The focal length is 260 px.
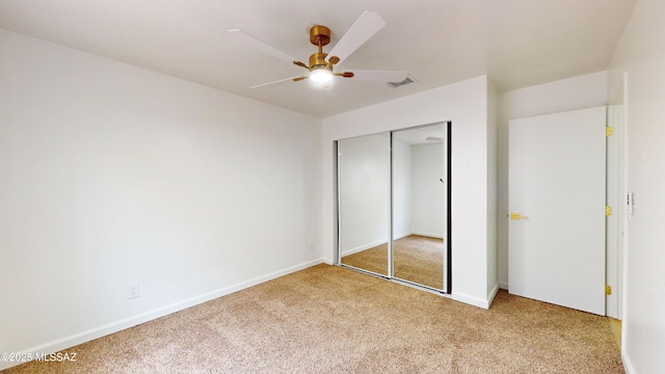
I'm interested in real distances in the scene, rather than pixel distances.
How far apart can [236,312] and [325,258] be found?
1.88 meters

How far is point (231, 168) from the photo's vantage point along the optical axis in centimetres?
321

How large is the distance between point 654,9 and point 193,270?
407cm

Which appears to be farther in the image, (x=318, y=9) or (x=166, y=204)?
(x=166, y=204)

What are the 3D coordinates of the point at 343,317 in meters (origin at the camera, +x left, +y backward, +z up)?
(-0.11, -2.58, -1.31)

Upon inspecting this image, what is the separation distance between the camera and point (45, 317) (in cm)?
204

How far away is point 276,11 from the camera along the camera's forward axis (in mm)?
1678

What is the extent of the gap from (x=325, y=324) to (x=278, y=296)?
0.84m

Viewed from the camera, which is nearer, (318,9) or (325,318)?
(318,9)

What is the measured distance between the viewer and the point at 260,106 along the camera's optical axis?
348cm

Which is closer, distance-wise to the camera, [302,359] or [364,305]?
[302,359]

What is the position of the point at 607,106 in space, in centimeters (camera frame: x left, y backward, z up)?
(-274, -256, 80)

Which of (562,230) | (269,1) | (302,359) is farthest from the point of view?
(562,230)

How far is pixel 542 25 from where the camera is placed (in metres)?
1.85

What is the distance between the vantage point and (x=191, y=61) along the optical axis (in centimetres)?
238

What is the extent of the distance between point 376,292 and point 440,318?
0.81 metres

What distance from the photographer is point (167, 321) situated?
99.8 inches

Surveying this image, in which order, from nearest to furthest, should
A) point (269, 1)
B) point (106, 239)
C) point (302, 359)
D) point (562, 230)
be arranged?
1. point (269, 1)
2. point (302, 359)
3. point (106, 239)
4. point (562, 230)

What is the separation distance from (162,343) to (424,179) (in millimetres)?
3334

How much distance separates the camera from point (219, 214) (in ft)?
10.2

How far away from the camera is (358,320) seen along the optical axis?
2.51 metres

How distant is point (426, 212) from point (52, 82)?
4068mm

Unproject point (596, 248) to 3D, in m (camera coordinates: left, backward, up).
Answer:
(-2.66, -2.59, -0.62)
